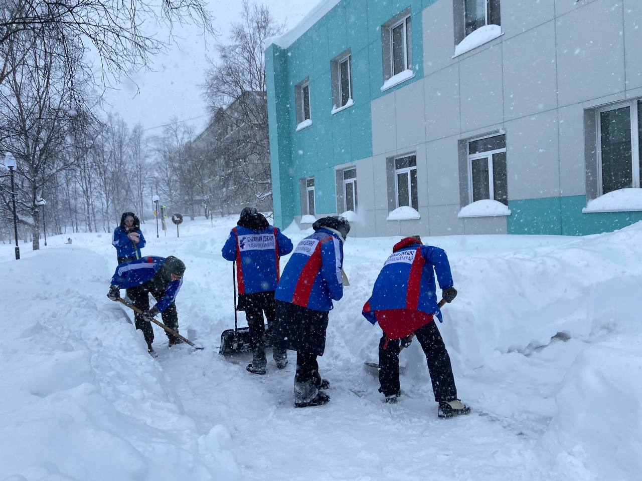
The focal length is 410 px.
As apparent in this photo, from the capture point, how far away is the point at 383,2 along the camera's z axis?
1013 cm

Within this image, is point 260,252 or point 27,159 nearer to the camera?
point 260,252

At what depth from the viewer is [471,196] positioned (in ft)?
28.2

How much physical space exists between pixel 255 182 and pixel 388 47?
9.91 metres

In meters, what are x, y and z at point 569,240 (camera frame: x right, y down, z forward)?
(3.74, 0.00, 6.22)

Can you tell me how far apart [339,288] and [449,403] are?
1.18 meters

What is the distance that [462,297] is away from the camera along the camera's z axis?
4.21 metres

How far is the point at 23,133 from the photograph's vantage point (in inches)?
286

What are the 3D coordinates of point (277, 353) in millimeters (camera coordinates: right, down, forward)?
(-456, 1188, 4332)

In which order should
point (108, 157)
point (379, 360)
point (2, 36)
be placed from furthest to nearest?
1. point (108, 157)
2. point (2, 36)
3. point (379, 360)

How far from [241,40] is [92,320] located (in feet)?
58.3

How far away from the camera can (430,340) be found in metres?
3.08

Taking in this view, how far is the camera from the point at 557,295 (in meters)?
4.23

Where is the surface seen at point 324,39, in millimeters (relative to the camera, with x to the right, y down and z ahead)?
(115, -6133, 12562)

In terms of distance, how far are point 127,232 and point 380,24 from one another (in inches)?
325

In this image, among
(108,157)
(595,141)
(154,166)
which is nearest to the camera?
(595,141)

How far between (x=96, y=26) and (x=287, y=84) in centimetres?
1040

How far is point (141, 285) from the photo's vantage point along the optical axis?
484 centimetres

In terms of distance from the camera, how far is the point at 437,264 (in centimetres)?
307

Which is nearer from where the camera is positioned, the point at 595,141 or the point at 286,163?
the point at 595,141

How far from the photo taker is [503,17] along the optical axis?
7.44 m

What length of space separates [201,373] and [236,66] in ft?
58.1

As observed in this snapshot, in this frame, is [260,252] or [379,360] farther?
[260,252]
